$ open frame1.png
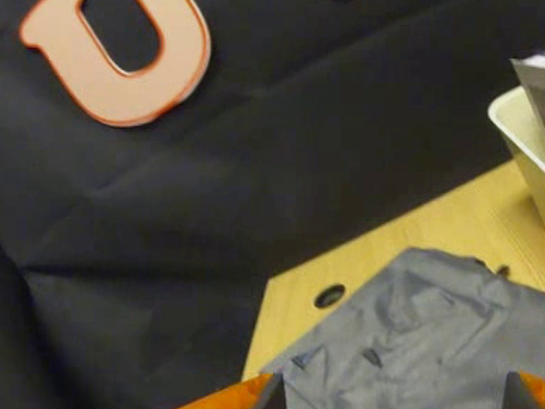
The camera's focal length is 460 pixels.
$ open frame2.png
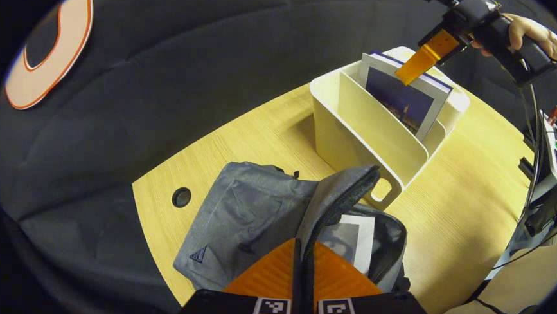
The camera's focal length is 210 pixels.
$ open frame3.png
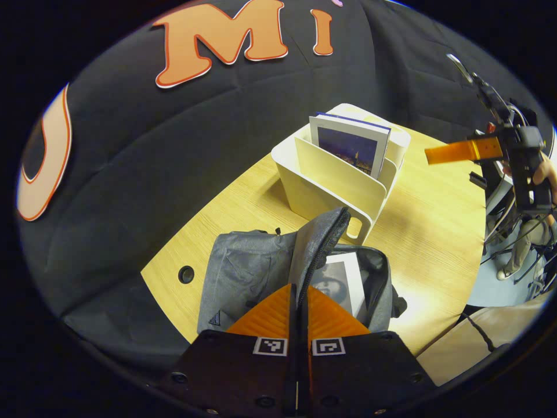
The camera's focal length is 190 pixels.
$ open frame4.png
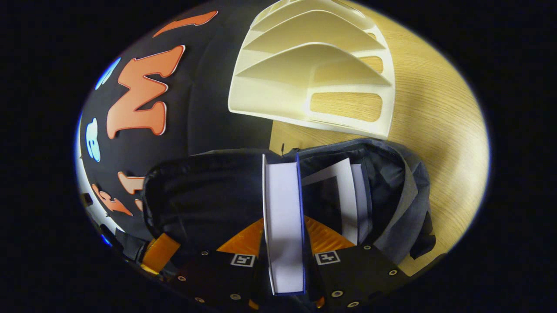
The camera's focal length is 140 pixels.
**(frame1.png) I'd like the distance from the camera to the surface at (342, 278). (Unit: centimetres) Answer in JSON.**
{"result_cm": 71.7}

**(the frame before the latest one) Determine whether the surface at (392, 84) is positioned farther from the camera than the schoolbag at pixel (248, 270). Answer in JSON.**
{"result": true}

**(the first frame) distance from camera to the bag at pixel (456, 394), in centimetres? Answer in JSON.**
{"result_cm": 34.1}

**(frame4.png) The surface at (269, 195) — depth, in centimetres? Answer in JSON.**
{"result_cm": 12.1}

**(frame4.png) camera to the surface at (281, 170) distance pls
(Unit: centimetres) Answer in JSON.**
{"result_cm": 13.1}

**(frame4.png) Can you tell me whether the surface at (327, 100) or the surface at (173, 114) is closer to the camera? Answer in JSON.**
{"result": "surface at (327, 100)"}

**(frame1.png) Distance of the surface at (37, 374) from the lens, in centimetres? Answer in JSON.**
{"result_cm": 74.4}

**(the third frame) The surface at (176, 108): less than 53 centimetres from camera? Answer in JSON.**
{"result": true}

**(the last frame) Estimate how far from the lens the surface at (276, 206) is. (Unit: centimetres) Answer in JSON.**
{"result_cm": 11.6}

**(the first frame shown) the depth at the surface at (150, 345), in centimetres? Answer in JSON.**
{"result_cm": 87.4}

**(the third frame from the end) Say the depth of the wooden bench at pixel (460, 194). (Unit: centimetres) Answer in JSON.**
{"result_cm": 33.8}

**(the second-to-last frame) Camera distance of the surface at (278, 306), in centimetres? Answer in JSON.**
{"result_cm": 10.5}

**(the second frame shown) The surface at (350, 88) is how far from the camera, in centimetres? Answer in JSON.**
{"result_cm": 35.9}

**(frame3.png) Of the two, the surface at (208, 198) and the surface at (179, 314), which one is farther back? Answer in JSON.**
{"result": "surface at (208, 198)"}

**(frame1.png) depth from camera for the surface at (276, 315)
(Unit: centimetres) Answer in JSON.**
{"result_cm": 73.9}

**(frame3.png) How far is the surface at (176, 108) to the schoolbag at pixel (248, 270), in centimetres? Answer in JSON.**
{"result_cm": 42.0}

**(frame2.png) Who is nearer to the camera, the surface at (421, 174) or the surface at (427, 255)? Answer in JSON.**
{"result": "surface at (427, 255)"}

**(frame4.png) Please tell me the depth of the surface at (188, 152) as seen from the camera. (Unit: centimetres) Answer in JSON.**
{"result_cm": 40.2}

